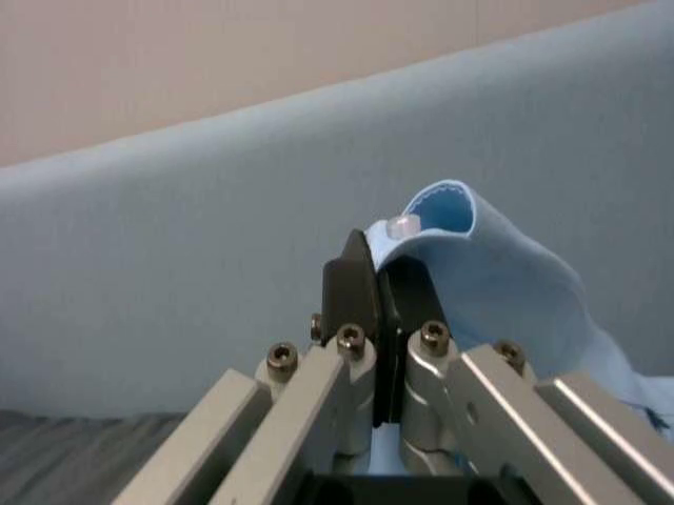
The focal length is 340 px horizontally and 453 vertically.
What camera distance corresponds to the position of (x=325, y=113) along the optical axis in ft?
1.447

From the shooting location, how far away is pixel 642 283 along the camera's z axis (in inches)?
16.08

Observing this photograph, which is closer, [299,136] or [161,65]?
[299,136]

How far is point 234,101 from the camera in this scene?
0.568 m

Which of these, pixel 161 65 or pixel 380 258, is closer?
pixel 380 258

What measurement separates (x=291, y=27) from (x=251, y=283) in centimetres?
29.8

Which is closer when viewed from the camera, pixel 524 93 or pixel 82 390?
pixel 524 93

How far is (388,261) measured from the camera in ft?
0.405

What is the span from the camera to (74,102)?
0.616m

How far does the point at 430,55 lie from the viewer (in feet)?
1.639

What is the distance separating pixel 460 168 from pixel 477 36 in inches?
6.92

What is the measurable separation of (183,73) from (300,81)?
201mm

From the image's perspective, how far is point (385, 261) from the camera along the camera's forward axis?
12.3 centimetres

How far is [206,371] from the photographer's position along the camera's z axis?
22.18 inches

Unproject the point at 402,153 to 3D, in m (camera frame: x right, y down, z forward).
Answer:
(0.087, -0.096, 0.424)

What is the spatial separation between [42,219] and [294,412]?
0.671 meters

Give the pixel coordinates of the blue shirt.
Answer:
(506, 285)

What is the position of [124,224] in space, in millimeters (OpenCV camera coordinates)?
(-320, -36, 524)
